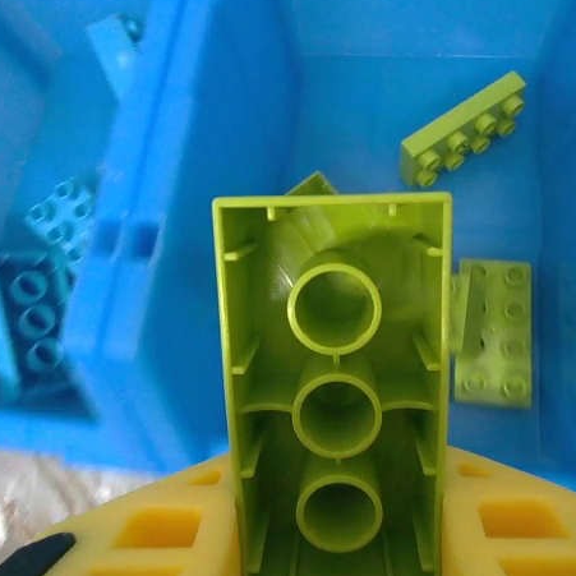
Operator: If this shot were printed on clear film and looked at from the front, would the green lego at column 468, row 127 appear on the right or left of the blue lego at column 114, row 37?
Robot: Right.
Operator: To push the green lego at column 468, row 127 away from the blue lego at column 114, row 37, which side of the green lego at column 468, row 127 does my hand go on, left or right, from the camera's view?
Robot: Left.
